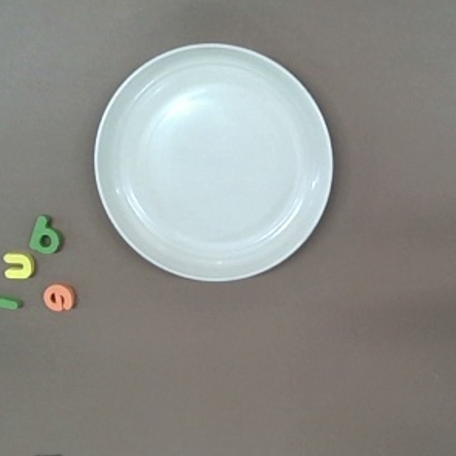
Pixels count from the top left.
- Tell me the width of the beige plate at (x=214, y=161) in the real world. (in cm) Return JSON.
- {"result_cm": 19.8}
- How far into the scene is the beige plate at (x=214, y=161), counting from the camera? (in cm) Return JSON.
- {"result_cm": 51.9}
